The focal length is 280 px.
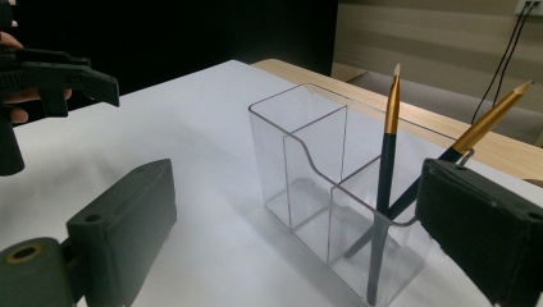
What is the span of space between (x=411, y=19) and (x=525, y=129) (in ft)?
2.295

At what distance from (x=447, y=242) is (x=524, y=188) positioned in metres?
0.237

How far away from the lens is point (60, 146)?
376mm

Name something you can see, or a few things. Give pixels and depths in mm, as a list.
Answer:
- organiser (307,159): 160 mm
- dark-handled brush (386,186): 169 mm

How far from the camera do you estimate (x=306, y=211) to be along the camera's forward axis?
0.621ft

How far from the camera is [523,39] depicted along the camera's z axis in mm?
1008

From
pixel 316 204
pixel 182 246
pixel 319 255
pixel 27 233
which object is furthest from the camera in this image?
pixel 27 233

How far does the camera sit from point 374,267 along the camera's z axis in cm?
15.4

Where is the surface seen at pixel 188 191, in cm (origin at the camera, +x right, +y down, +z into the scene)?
(-8.3, 3.9, 28.2)

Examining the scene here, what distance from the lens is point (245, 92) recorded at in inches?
18.16

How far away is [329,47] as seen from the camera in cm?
129.6

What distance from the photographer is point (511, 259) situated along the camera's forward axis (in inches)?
2.37

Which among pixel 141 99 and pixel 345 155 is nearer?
pixel 345 155

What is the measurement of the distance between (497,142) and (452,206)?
33.7 centimetres

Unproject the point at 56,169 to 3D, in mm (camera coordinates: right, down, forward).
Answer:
(-258, 20, 332)

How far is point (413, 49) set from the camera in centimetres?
132.4

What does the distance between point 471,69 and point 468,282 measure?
1300mm

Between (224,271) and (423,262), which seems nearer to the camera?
(423,262)
